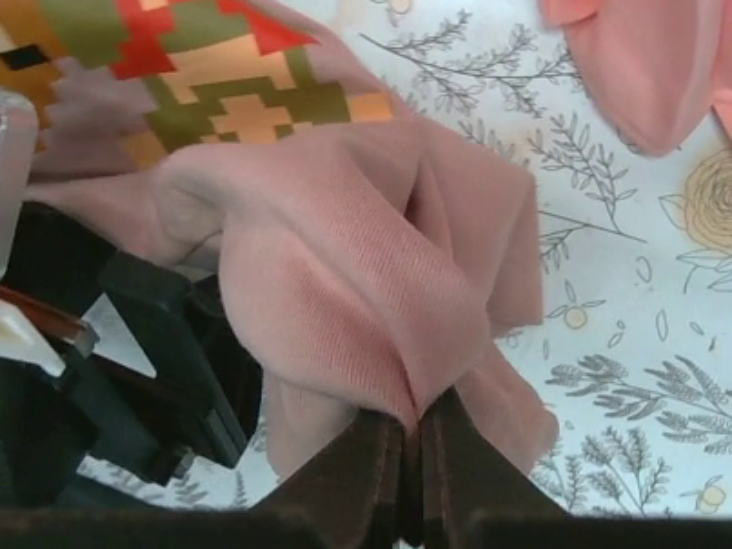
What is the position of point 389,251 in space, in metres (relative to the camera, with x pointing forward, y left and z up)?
(0.128, -0.004, 0.004)

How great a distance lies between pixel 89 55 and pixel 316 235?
130 millimetres

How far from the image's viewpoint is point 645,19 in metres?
0.214

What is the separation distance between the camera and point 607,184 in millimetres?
274

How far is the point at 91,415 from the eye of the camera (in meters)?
0.201

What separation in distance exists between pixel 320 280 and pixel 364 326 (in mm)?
12

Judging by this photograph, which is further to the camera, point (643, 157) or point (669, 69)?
point (643, 157)

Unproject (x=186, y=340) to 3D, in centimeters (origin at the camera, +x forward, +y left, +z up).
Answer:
(18.6, 4.6, -1.7)

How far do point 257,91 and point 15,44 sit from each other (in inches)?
2.75

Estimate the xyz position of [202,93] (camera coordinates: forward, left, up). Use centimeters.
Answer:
(22.7, 5.0, 5.6)

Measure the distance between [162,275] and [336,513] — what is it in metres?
0.114

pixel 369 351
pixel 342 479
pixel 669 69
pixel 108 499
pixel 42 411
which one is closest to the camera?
pixel 342 479

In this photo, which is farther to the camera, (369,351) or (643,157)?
(643,157)

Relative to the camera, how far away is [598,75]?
249mm

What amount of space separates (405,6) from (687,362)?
182 millimetres

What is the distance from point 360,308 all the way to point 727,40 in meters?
0.159

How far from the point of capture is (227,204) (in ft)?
0.475

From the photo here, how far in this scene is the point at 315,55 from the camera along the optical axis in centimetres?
21.8

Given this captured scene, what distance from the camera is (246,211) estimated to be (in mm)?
139

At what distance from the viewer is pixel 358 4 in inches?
11.16

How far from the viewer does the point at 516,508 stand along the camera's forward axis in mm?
77

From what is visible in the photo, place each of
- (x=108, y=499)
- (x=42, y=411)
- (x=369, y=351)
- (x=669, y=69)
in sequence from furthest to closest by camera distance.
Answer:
(x=108, y=499) > (x=669, y=69) > (x=42, y=411) > (x=369, y=351)

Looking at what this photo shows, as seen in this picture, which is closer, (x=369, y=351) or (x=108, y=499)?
(x=369, y=351)
